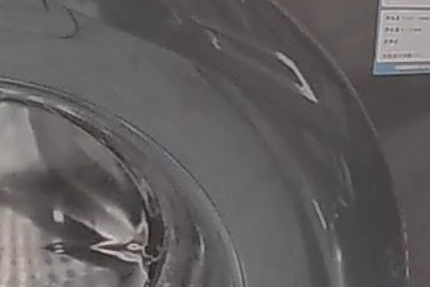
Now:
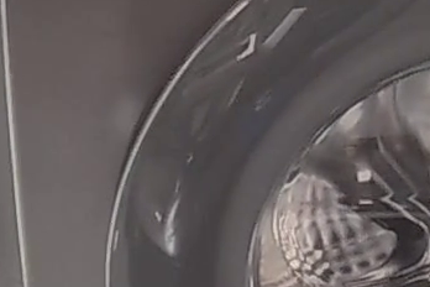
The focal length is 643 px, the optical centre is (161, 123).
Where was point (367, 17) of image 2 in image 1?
out of view
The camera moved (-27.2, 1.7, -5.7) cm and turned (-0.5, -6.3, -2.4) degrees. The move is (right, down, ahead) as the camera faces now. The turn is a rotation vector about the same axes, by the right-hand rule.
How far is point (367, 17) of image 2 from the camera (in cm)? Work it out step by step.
Match in image 1: out of view, so can't triangulate
Estimated depth ≈ 33.8 cm
